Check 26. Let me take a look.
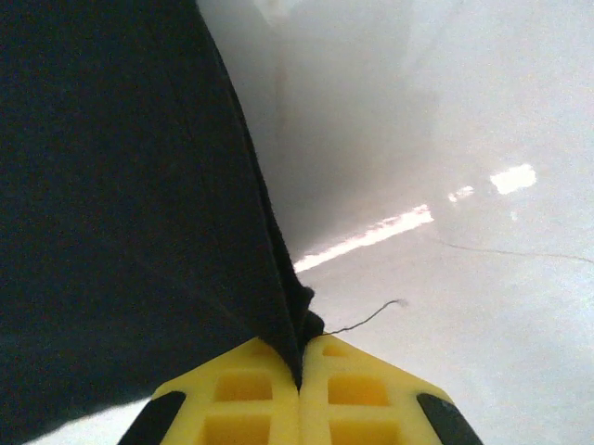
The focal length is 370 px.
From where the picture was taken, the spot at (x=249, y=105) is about 4.4in away.
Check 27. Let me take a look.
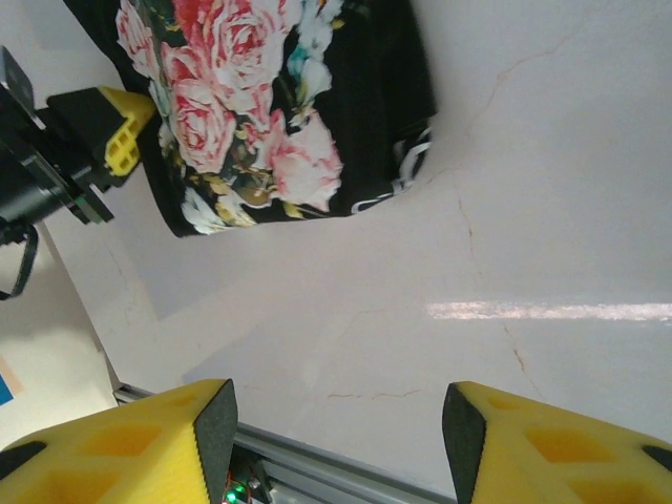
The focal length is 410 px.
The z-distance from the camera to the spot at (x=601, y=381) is 8.0in.
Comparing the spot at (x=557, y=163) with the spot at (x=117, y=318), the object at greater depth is the spot at (x=117, y=318).
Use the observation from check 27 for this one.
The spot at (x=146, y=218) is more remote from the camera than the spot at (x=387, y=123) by 8.9in.
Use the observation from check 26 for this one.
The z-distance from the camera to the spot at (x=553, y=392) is 5.9in.
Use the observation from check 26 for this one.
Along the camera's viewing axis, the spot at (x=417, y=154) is 4.4in out.
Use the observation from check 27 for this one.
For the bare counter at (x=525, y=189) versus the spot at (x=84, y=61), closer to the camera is the bare counter at (x=525, y=189).
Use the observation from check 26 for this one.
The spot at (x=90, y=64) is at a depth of 4.3in.
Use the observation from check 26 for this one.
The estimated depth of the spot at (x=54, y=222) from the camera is 5.4in.
